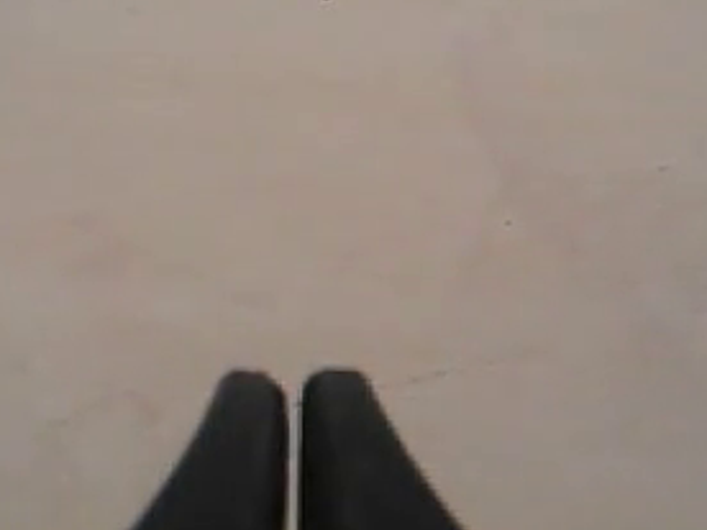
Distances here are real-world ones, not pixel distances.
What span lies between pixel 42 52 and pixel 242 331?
167 mm

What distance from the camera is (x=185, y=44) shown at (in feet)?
1.61

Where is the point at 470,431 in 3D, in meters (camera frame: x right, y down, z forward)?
(0.032, 0.045, 0.356)

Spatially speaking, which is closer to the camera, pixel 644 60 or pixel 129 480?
pixel 129 480

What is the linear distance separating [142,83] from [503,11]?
0.17 m

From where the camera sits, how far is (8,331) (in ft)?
1.20

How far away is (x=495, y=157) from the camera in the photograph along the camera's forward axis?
455 millimetres

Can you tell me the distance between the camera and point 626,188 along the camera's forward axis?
0.45 meters

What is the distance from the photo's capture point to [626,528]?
0.34 m

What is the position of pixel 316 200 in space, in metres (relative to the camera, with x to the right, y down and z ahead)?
(-0.012, -0.022, 0.425)

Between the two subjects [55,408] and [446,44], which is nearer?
[55,408]

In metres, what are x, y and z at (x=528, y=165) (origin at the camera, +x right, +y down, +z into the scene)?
(0.063, -0.036, 0.455)

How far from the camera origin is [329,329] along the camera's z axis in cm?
38.0

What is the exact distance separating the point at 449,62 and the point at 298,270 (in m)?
0.14

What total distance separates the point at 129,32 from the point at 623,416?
9.74 inches

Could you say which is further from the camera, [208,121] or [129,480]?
[208,121]

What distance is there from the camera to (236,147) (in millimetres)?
443

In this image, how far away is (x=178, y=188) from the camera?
0.42 meters

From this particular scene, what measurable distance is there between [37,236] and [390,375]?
120mm

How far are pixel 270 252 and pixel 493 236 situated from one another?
0.07 meters

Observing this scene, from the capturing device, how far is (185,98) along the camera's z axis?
46.3 centimetres
